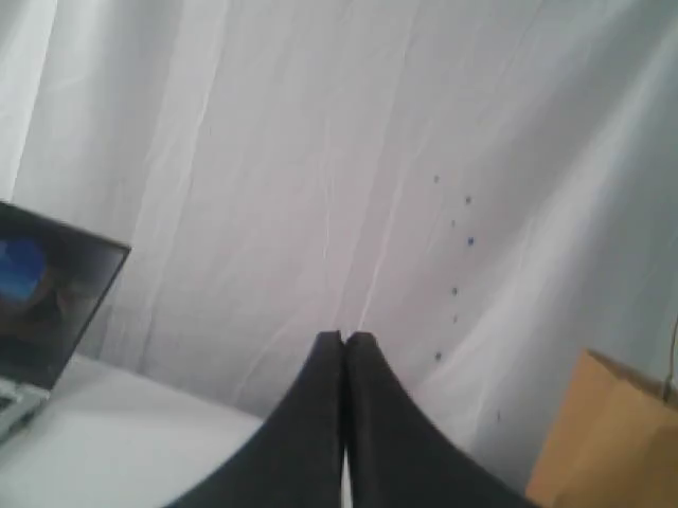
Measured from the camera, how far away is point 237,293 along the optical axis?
32.49 inches

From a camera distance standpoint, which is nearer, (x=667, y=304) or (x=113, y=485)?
(x=113, y=485)

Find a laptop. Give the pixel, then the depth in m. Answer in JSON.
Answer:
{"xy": [42, 297], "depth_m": 0.629}

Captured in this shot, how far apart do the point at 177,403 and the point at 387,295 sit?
34.5 cm

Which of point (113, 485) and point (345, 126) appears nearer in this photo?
point (113, 485)

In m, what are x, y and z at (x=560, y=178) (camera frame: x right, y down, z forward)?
(0.346, -0.080, 0.814)

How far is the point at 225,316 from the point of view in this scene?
826mm

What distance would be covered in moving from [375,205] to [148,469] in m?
0.47

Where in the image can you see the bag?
[609,438]

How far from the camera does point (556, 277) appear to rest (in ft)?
2.63

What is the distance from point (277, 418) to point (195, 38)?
816 mm

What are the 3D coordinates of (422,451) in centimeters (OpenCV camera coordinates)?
(1.1, 3.0, 7.1)

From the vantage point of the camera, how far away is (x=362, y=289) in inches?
32.64

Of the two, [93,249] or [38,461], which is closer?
[38,461]

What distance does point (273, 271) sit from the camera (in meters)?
0.82

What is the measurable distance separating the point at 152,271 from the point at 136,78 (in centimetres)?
29.7

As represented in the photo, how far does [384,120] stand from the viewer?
0.81 m

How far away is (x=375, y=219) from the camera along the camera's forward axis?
0.82 meters

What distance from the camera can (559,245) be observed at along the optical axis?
80.2 centimetres
